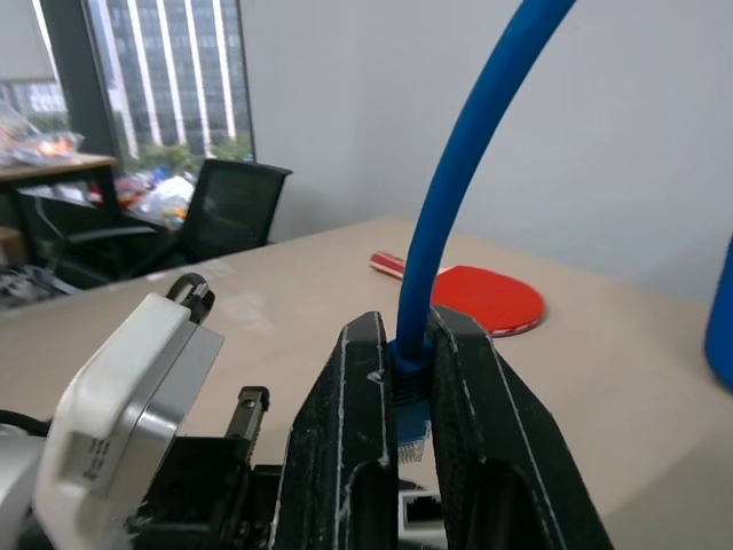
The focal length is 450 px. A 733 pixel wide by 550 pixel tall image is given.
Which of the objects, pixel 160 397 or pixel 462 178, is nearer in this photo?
pixel 462 178

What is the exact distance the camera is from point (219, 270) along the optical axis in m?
0.649

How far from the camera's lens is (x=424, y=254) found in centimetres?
7.1

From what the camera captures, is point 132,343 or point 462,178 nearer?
point 462,178

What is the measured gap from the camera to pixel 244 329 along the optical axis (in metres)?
0.478

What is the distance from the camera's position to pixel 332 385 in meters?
0.070

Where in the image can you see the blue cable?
(451, 194)

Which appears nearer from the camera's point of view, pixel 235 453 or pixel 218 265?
pixel 235 453

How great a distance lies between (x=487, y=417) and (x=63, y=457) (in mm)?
96

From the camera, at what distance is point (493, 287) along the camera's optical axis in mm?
522

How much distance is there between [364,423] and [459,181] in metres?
0.038

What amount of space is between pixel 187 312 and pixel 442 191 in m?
0.089

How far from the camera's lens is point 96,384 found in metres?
0.102

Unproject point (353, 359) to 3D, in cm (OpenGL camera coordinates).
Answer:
(-0.1, -1.4, -7.4)

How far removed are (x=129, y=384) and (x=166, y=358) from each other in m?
0.013

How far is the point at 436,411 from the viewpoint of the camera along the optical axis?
0.254ft

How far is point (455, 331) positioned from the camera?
0.080 m

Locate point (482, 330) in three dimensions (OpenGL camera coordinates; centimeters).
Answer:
(2.2, -1.0, -8.1)
